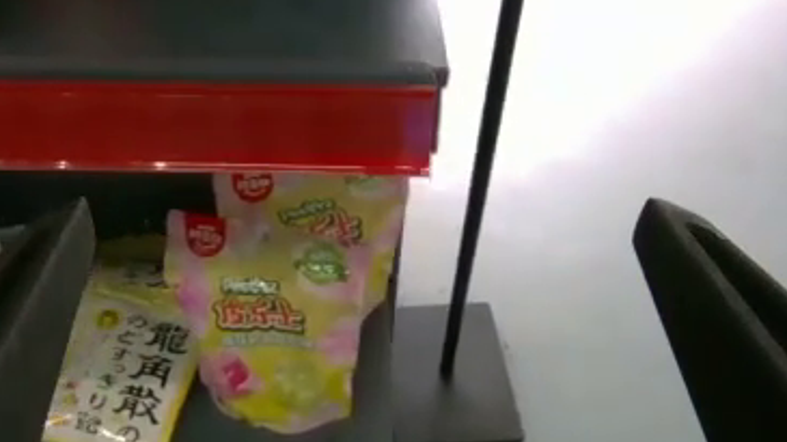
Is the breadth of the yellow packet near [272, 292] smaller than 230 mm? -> yes
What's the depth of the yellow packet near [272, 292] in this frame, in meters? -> ~0.559 m
